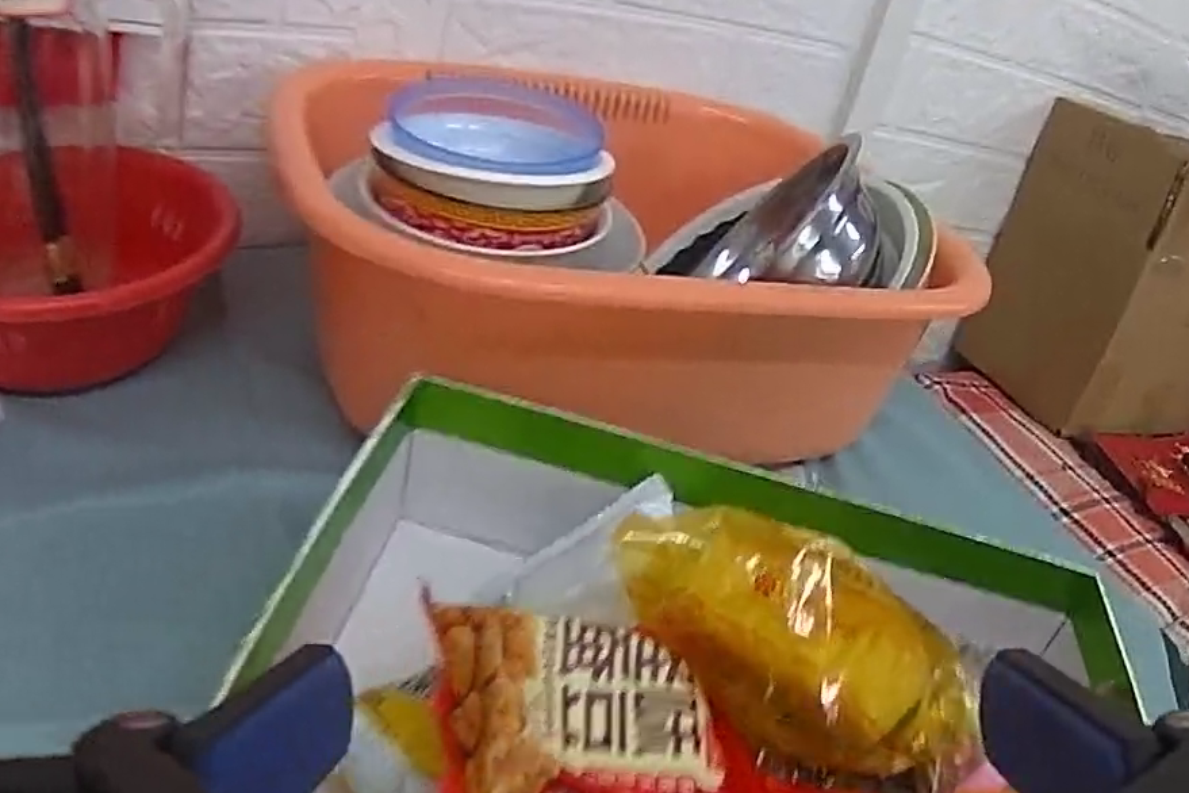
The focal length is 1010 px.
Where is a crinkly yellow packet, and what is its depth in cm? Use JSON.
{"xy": [791, 635], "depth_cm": 25.1}
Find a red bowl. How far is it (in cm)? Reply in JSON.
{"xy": [60, 343], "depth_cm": 36.2}
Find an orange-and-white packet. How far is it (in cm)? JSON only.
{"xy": [589, 703], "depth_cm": 24.9}
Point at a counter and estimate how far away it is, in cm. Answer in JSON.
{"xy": [7, 567], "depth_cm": 30.5}
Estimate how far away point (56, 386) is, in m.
0.380
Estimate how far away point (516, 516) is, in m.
0.380
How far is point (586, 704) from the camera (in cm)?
24.8
